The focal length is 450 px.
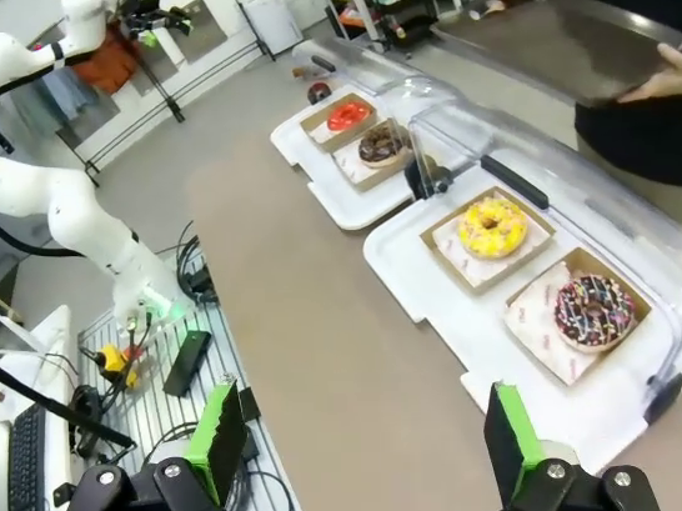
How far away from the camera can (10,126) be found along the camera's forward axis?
306.8 cm

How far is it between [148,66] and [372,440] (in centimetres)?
410.9

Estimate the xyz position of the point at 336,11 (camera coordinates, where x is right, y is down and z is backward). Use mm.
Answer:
(-36, -1945, -3272)

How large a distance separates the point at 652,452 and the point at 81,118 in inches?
177.81

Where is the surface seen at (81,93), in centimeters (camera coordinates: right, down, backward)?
(-221.9, -142.8, -330.4)

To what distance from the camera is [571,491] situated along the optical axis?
0.273 ft

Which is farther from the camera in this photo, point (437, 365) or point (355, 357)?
point (355, 357)

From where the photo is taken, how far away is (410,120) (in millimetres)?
576

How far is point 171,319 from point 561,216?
0.876 m

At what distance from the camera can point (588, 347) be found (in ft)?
1.461

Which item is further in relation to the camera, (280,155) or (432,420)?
(280,155)

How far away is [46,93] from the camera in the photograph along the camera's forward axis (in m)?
3.119

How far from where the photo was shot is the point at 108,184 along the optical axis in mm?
3678

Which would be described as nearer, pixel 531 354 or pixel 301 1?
pixel 531 354

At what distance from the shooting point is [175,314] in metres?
1.005

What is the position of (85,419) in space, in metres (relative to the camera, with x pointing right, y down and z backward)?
(-0.431, 0.269, -0.645)

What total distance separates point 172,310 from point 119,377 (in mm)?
204

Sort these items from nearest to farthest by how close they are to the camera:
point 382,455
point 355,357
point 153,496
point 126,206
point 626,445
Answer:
point 153,496, point 626,445, point 382,455, point 355,357, point 126,206

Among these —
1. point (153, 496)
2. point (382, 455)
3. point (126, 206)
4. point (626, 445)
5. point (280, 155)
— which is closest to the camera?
point (153, 496)

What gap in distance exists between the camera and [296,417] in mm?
567

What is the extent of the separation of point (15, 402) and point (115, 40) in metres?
3.430

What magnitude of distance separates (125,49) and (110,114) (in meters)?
0.652

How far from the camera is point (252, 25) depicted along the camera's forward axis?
3.676 meters
